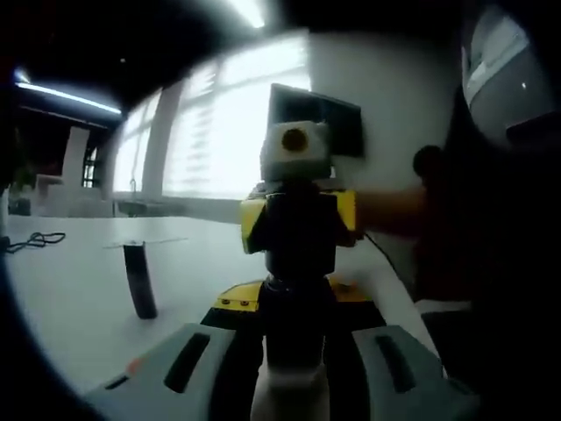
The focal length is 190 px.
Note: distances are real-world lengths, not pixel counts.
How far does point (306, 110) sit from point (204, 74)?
1.861 metres

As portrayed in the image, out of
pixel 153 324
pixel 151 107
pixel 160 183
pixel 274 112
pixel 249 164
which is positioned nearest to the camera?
pixel 153 324

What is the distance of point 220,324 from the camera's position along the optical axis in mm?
66

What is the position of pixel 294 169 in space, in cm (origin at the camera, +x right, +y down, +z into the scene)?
(0.8, -3.5, 18.8)

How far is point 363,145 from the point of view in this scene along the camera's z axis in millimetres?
1164

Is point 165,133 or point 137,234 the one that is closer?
point 137,234

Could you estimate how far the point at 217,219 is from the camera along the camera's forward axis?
62.81 inches

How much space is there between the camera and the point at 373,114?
1.134m

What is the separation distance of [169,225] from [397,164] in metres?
1.390

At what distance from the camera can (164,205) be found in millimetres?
1710

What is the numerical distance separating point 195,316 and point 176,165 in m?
2.121

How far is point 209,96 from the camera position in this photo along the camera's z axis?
1.741 m

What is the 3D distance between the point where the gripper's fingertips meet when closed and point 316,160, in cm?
11.6

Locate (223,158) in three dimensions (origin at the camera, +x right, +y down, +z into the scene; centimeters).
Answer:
(-57.3, -41.5, 160.3)

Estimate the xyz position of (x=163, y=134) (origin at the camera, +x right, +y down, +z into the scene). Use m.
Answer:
(-1.678, -0.940, 2.005)

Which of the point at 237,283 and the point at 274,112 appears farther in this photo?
the point at 274,112

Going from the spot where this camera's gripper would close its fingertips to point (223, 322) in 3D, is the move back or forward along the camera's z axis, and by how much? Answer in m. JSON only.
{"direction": "back", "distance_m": 0.056}

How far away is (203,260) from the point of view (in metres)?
0.369

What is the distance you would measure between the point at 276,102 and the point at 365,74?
0.890 m

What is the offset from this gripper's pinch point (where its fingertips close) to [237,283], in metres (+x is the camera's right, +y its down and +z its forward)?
(-0.079, 0.080, 0.153)

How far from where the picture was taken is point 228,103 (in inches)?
64.45

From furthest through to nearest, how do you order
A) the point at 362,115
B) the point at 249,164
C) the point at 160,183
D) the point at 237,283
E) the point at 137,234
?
the point at 160,183 > the point at 249,164 > the point at 362,115 > the point at 137,234 > the point at 237,283

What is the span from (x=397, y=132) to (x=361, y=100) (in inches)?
14.43

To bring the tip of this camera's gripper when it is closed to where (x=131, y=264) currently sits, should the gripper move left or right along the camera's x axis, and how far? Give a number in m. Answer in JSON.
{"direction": "left", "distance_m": 0.141}

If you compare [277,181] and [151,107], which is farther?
[151,107]

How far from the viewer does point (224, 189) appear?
5.191ft

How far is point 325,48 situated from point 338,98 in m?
0.677
